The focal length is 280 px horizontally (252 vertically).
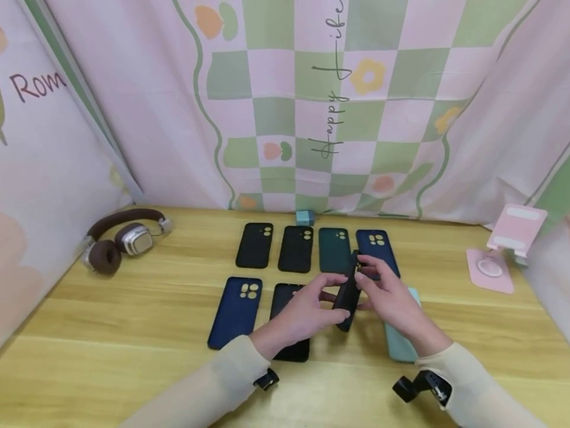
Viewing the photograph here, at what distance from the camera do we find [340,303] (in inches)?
18.05

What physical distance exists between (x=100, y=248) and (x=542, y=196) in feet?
2.984

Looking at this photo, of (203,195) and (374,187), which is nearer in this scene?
(374,187)

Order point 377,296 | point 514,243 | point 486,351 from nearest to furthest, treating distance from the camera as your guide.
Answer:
point 377,296
point 486,351
point 514,243

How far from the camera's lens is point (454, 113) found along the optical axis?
516mm

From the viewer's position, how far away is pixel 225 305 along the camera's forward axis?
0.565 m

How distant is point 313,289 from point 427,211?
1.429 ft

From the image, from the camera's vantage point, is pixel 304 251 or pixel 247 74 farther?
pixel 304 251

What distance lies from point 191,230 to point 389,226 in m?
0.510

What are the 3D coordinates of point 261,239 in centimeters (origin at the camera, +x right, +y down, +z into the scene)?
(-5.8, 7.0, 71.1)

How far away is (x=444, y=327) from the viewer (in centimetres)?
52.7

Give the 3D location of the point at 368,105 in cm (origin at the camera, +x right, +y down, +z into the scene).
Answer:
(15.1, -21.8, 51.1)

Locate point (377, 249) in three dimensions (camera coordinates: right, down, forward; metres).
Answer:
(0.223, 0.095, 0.683)

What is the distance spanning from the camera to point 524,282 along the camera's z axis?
601 mm

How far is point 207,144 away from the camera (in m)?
0.630

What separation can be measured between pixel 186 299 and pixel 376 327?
374mm

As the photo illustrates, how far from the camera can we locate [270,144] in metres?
0.624

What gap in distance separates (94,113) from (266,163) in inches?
15.20

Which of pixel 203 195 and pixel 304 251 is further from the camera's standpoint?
pixel 203 195

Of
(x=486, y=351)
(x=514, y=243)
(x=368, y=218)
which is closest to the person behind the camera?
(x=486, y=351)

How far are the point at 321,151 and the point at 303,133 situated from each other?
5.6cm

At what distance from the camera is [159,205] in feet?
2.701

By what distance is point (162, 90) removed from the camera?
1.787 ft
